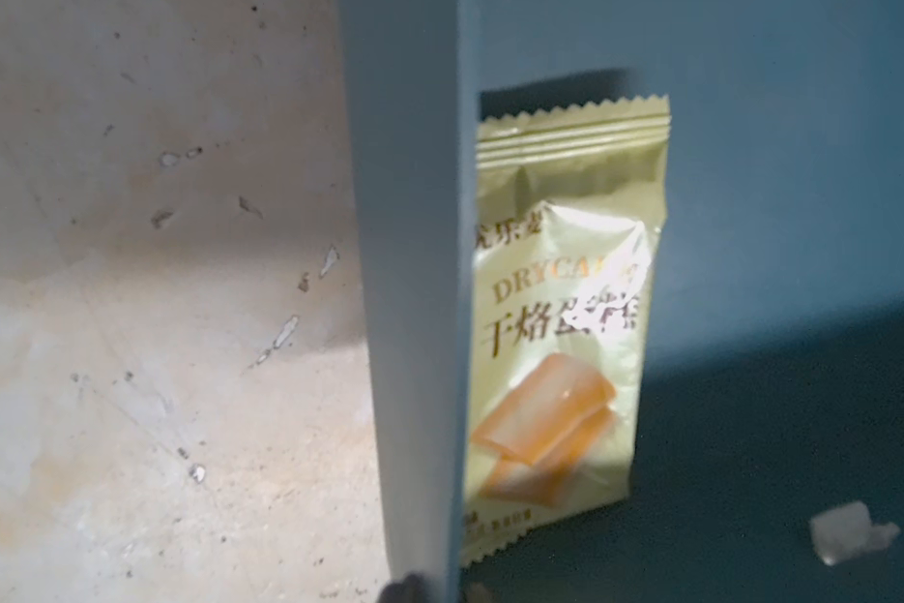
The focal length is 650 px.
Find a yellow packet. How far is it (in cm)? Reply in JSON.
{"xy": [570, 165], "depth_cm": 10.0}
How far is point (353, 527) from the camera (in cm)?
19.5
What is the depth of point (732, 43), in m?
0.12
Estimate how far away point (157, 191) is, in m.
0.17
